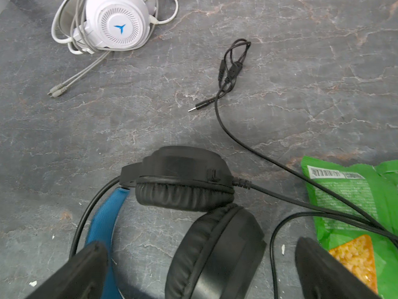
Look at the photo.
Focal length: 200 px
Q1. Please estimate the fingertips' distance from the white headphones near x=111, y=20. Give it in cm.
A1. 34.3 centimetres

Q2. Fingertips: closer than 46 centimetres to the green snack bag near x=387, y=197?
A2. Yes

